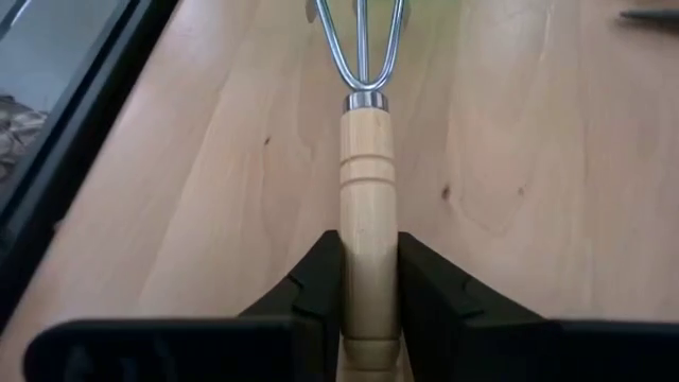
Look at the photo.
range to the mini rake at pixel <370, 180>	4 inches
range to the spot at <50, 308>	5 inches
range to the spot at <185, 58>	6 inches
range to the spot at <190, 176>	5 inches
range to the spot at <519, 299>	4 inches
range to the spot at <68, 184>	6 inches
